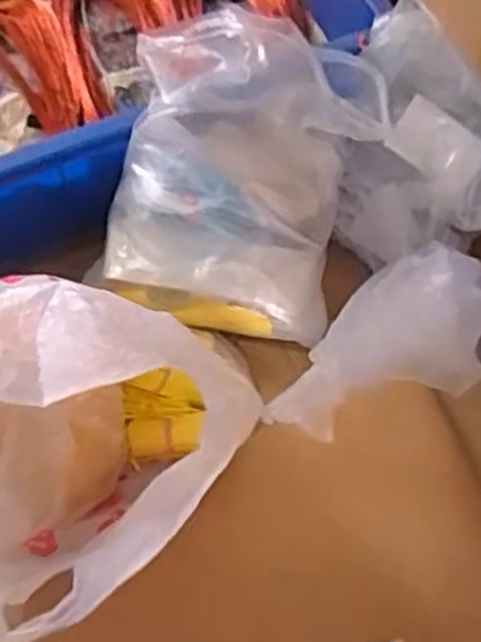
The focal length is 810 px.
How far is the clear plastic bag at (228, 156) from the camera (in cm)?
77.0
